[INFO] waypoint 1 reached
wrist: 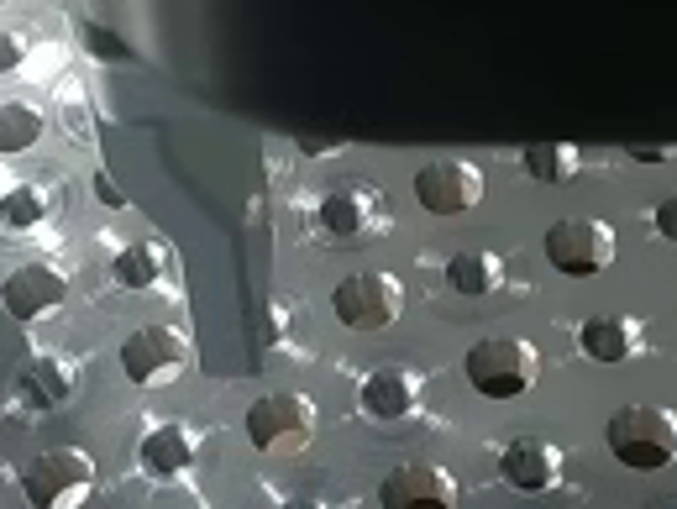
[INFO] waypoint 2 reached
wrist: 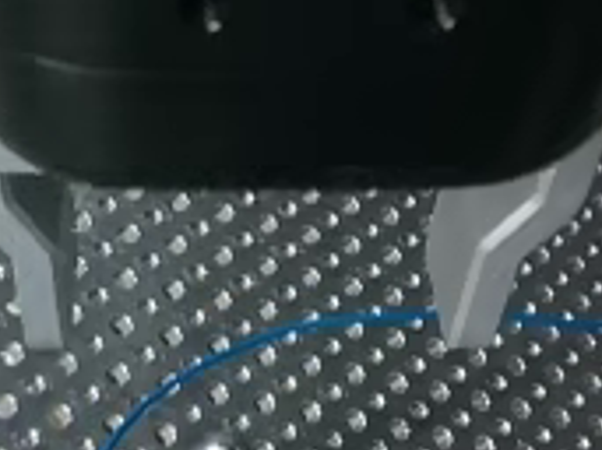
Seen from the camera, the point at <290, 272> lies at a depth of four hundred forty-five millimetres.
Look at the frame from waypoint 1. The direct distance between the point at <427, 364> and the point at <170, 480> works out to thirty-five millimetres.
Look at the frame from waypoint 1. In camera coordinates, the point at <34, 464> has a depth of two hundred one millimetres.
